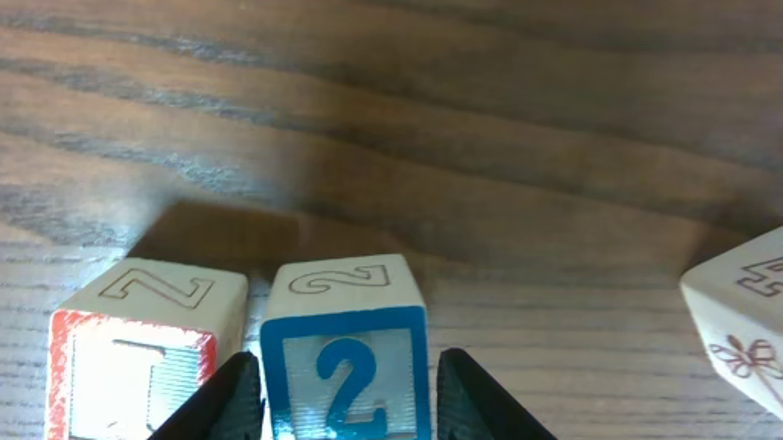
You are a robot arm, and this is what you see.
In this image, how far are the gripper's fingertips from the block at column 345, row 329 (centimeters)?

roughly 1.6 centimetres

